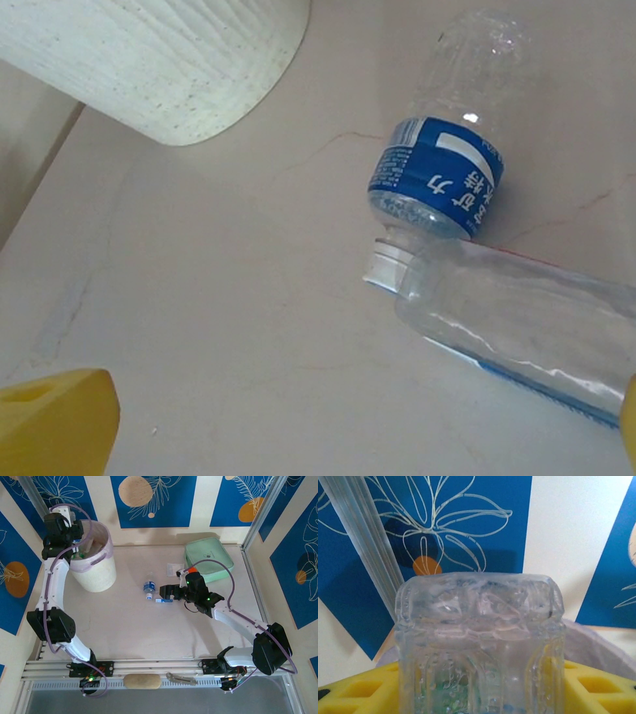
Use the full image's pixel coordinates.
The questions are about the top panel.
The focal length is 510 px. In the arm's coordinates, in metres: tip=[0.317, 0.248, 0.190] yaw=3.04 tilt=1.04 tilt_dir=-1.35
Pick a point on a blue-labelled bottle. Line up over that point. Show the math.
Blue-labelled bottle: at (450, 149)
Spot straight below the gripper: (554, 448)
Gap right in the image ≈ -0.016 m
Gap up in the image ≈ 0.132 m
Image right, in the arm's axes = (cos(yaw), sin(yaw)) = (cos(3.04), sin(3.04)) = (-0.995, 0.101)
Image up, in the arm's axes = (-sin(yaw), cos(yaw)) = (-0.101, -0.995)
Move = gap right × image right + gap up × image up = -0.016 × (-0.995, 0.101) + 0.132 × (-0.101, -0.995) = (0.003, -0.133) m
Goal = tip + move = (0.317, 0.248) + (0.003, -0.133) = (0.320, 0.115) m
Length of the move = √(0.003² + (-0.133)²) = 0.133 m
Lined up to begin with (within 0.02 m)? 0.133 ≥ 0.02, so no
